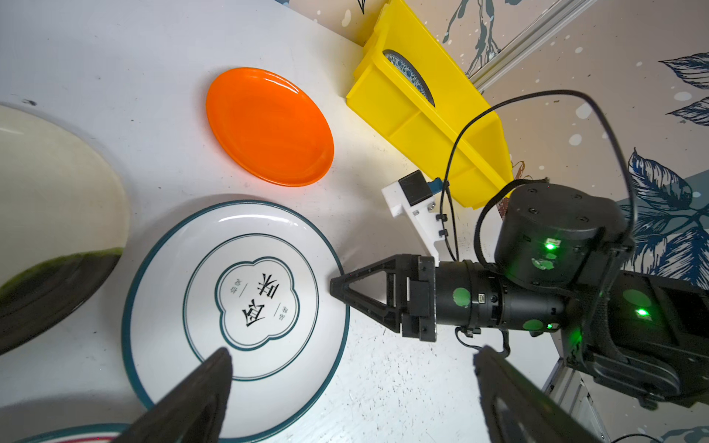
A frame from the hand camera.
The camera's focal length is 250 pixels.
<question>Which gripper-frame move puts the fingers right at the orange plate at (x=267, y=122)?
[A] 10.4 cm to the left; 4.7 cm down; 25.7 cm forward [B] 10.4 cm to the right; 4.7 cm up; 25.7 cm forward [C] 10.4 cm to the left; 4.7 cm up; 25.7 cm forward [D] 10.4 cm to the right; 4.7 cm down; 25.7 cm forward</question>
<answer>C</answer>
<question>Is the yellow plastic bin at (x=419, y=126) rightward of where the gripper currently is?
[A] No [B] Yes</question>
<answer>B</answer>
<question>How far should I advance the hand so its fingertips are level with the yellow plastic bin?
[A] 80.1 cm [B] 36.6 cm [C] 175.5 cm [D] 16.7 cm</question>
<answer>B</answer>
